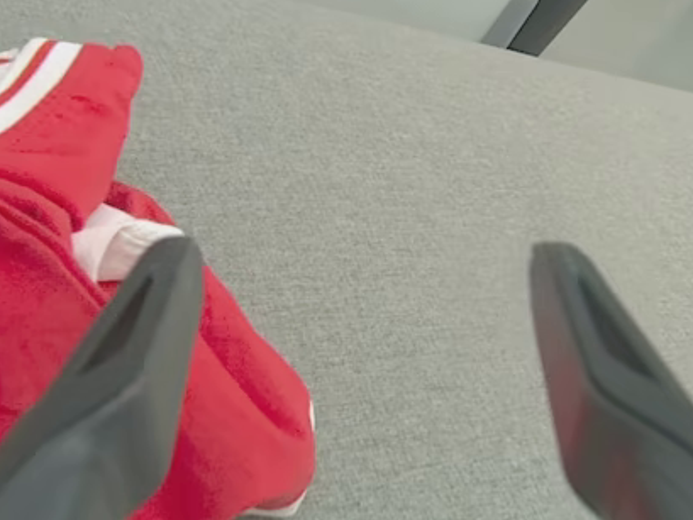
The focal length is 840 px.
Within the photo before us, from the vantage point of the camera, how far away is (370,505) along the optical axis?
11.30 inches

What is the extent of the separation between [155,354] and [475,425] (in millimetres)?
261

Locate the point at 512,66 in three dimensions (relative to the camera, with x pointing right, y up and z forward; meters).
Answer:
(0.116, 0.136, 0.575)

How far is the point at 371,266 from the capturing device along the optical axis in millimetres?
367

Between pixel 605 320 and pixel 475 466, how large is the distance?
0.238 metres

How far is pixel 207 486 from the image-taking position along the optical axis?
0.230 metres

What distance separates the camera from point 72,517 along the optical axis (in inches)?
2.88

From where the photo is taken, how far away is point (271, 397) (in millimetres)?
261

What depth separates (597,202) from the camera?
0.505m

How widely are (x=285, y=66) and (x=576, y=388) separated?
0.375 meters

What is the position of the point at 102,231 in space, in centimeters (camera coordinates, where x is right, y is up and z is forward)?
(-6.2, 0.7, 20.8)

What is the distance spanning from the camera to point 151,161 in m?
0.343

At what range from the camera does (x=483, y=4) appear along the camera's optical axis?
3.647 ft

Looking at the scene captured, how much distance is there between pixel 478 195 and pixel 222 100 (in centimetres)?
14.7

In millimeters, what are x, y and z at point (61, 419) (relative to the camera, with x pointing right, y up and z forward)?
(-27, -15, 80)

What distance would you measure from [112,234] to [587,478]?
0.494ft

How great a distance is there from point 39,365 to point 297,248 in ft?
0.608

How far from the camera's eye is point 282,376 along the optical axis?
27.2 cm
